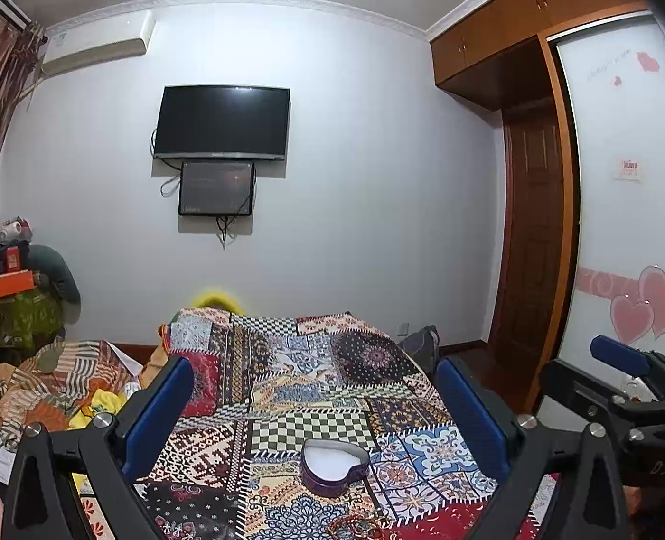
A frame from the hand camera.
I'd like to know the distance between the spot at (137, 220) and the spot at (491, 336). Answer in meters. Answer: About 2.65 m.
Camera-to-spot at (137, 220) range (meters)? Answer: About 1.34 m.
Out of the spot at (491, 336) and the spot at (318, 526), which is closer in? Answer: The spot at (318, 526).
